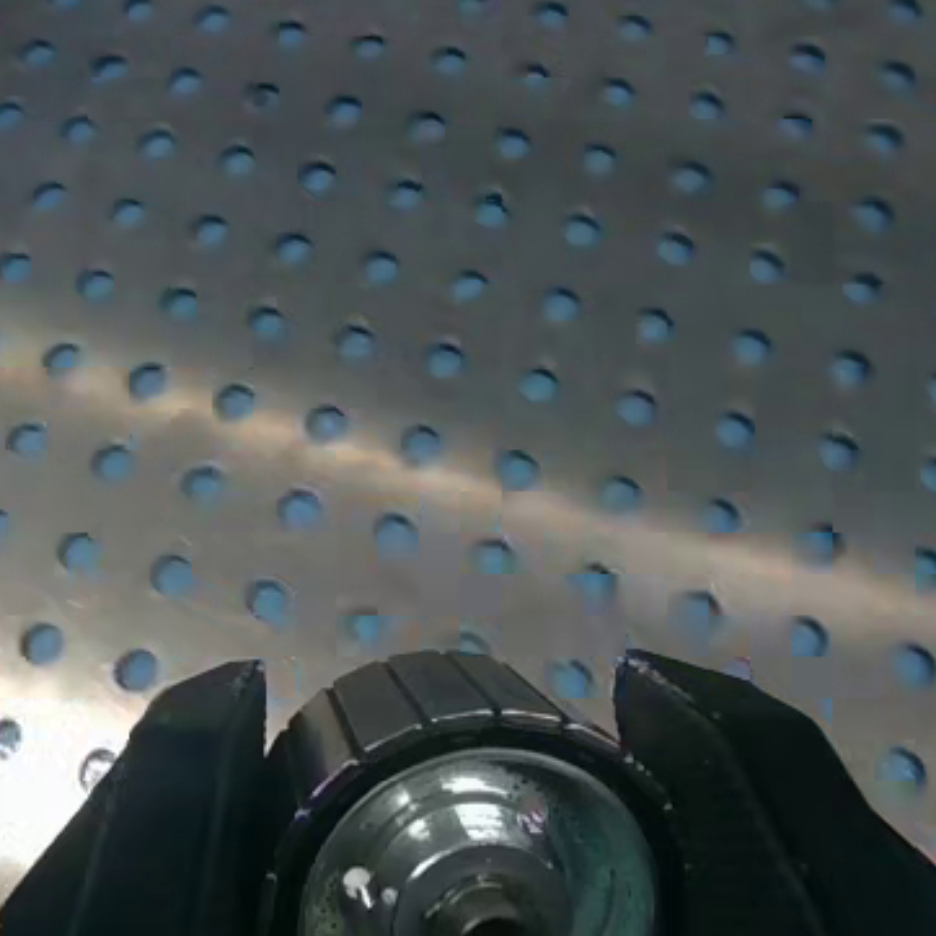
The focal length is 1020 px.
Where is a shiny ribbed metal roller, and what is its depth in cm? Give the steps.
Pixel: (471, 898)
Edge pixels: (268, 877), (674, 899)
Apparent size = √((674 - 268)² + (899 - 877)²) = 407 px
Physical size ≈ 3.3 cm
Distance = focal length · physical size / apparent size = 1020 · 3.3 / 407 = 8.3 cm
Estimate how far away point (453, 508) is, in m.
0.176
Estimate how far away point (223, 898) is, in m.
0.070
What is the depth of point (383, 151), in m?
0.201
